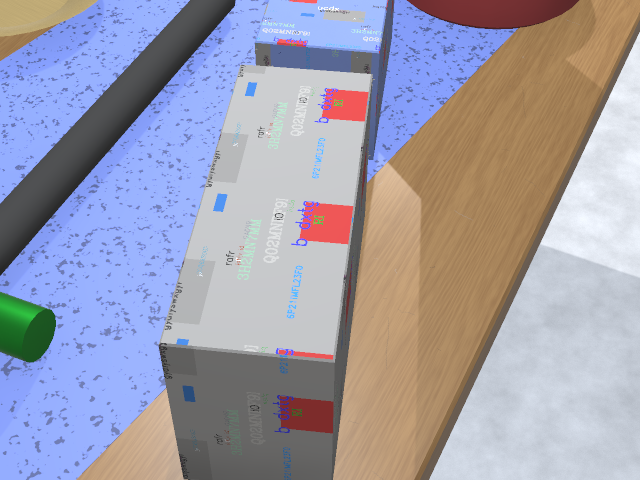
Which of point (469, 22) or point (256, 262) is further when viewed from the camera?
point (469, 22)

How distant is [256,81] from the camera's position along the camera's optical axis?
0.461 meters

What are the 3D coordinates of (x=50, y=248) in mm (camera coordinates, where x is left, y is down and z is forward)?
(144, 5, 517)

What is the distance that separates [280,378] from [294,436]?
0.039m

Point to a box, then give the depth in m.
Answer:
[271,280], 0.374 m

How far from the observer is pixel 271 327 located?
35.8cm

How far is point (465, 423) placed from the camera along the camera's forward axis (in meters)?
1.157

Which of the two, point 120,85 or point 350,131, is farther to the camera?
point 120,85

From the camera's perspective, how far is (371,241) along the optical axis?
1.714ft

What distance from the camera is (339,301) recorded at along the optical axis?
36.6cm

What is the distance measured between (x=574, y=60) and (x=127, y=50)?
29.6 centimetres

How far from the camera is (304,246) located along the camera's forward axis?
38.6 centimetres

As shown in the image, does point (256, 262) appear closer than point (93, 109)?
Yes

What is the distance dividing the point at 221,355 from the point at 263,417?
4.0 centimetres

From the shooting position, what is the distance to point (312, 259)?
0.381 meters

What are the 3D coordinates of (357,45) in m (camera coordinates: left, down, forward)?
(-0.020, -0.104, 0.516)

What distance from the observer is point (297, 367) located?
35.2cm

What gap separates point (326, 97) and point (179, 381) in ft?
0.518
